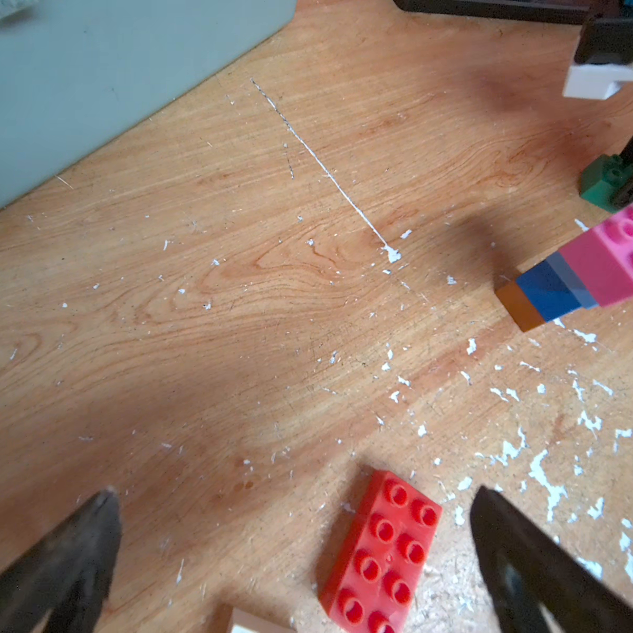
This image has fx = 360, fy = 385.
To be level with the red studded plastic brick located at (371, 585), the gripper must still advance 2.7 cm.
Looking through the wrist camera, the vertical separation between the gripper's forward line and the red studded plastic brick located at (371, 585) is 8.9 cm down.
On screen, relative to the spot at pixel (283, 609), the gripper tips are higher.
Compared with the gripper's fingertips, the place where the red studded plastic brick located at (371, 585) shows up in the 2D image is lower.
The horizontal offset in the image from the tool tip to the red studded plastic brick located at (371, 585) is 3.6 cm to the right.
